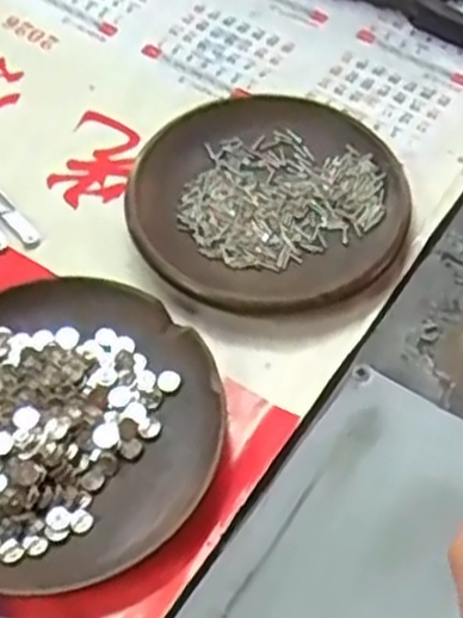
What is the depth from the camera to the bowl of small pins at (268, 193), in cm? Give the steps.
Edge pixels: (123, 206), (412, 206)
Actual size across the line of sight ≈ 12.2 cm
Apparent size = 412 - 123 = 289 px
Focal length ≈ 870 px
Depth = focal length × actual size / apparent size = 870 × 12.2 / 289 = 36.7 cm
